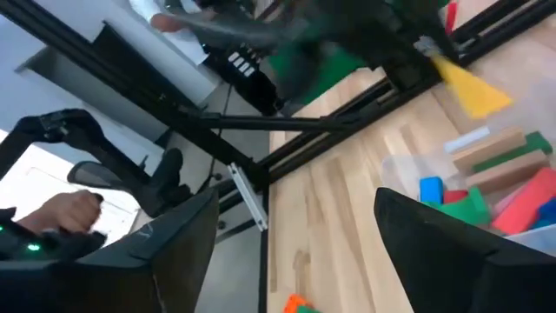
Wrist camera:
Question: If grasping right here misses the green block near (537, 143), should the retry be further to the left or right in the camera view?
Answer: right

Question: Which border of the frame, left or right, lies nearest the green block near (537, 143)?
Answer: right

Question: Would nudging the red block near (514, 221) a little to the right in the camera's view make the gap between the red block near (514, 221) and the gripper smaller or larger?
Answer: larger

Question: Would the green block near (537, 143) have a bigger row number than the red block near (514, 221) in an image array where row 0 is the top?
Answer: no

Question: To approach the red block near (514, 221) from its side facing away from the gripper, should you come in from the right or left, in the camera's view?
Answer: right

